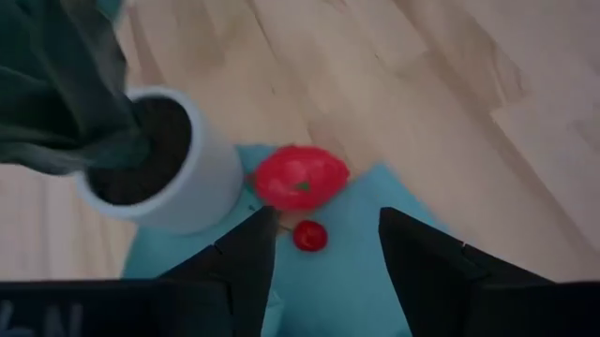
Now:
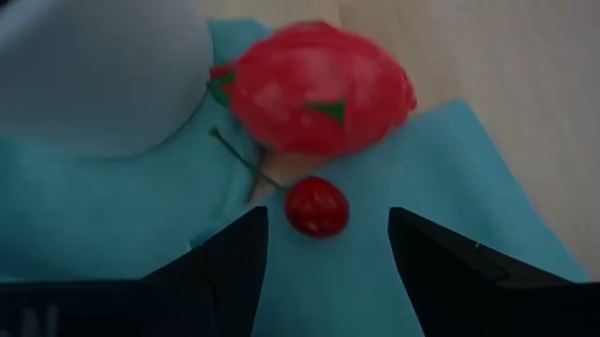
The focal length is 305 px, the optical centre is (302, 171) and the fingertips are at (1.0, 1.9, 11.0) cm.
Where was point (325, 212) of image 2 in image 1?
[314, 237]
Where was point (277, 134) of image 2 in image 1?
[282, 202]
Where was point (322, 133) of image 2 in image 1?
[303, 198]
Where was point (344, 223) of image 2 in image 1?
[326, 241]
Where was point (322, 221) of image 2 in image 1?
[313, 243]
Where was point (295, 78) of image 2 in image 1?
[286, 175]
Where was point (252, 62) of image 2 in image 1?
[264, 172]
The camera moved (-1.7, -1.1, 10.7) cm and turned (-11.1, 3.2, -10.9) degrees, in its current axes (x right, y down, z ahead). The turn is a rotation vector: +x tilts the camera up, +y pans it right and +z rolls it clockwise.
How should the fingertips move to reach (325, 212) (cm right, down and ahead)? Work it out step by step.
In image 1: (314, 237)
Lens distortion: small
Corrected for the turn = (314, 237) rotated by (11.1, -3.2, 10.9) degrees = (290, 177)
Disparity in x = 290 - 325 = -35 px
Pixels from centre = 290 - 302 = -12 px
Depth = (focal length * move right - pixels from centre * move ahead) / disparity = (305 * (-1.7) - (-12) * 10.7) / (-35) = (-518.5 - (-128.4)) / (-35) = -390.1 / (-35) = 11.1 cm
Right of the camera = (x - centre x) * depth / focal length = (325 - 302) * 11.1 / 305 = 0.8 cm
Down from the camera = (y - centre y) * depth / focal length = (212 - 171) * 11.1 / 305 = 1.5 cm
From the fingertips = (right, down, depth) - fingertips = (0.8, 1.5, 11.1) - (1.0, 1.9, 11.0) = (-0.2, -0.4, 0.1) cm
Would the fingertips close on that exact spot? yes
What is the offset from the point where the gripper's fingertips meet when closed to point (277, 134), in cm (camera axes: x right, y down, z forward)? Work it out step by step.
In image 1: (282, 202)
Lens distortion: small
Corrected for the turn = (282, 202) rotated by (11.1, -3.2, 10.9) degrees = (265, 137)
Disparity in x = 265 - 277 = -12 px
Pixels from centre = 265 - 302 = -37 px
Depth = (focal length * move right - pixels from centre * move ahead) / disparity = (305 * (-1.7) - (-37) * 10.7) / (-12) = (-518.5 - (-395.9)) / (-12) = -122.6 / (-12) = 10.2 cm
Right of the camera = (x - centre x) * depth / focal length = (277 - 302) * 10.2 / 305 = -0.8 cm
Down from the camera = (y - centre y) * depth / focal length = (134 - 171) * 10.2 / 305 = -1.2 cm
From the fingertips = (right, down, depth) - fingertips = (-0.8, -1.2, 10.2) - (1.0, 1.9, 11.0) = (-1.8, -3.1, -0.8) cm
Would the fingertips close on that exact spot? no
